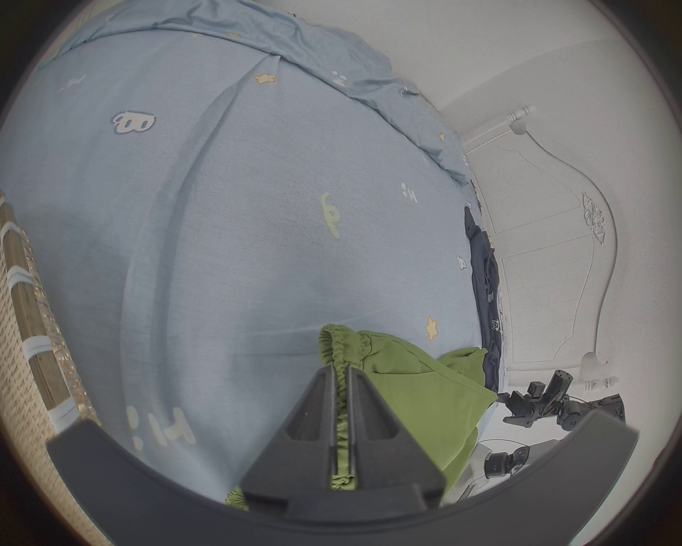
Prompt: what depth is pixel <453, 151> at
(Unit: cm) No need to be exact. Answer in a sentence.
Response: It's about 50 cm away.

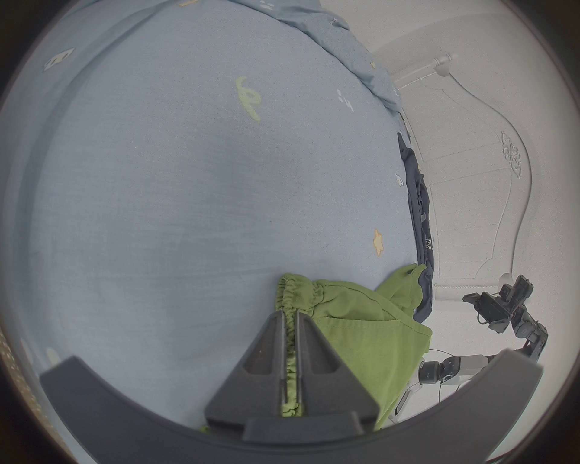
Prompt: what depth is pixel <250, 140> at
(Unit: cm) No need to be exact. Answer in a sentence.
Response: It's about 10 cm away.

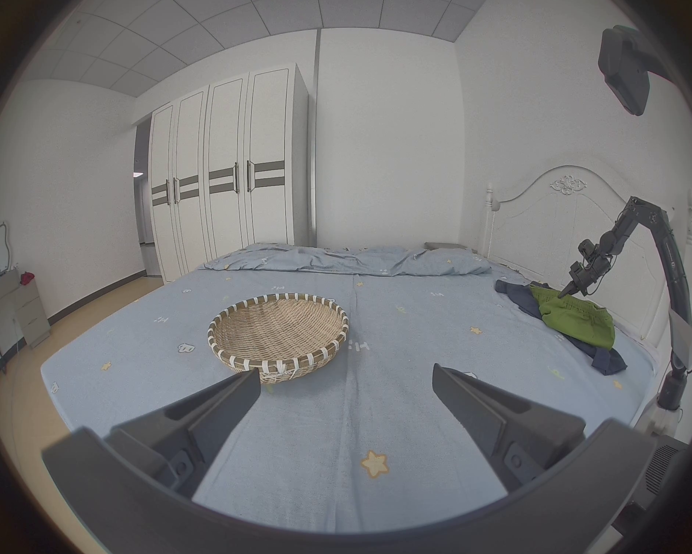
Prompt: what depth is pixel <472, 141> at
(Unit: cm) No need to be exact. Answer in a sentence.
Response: It's about 139 cm away.

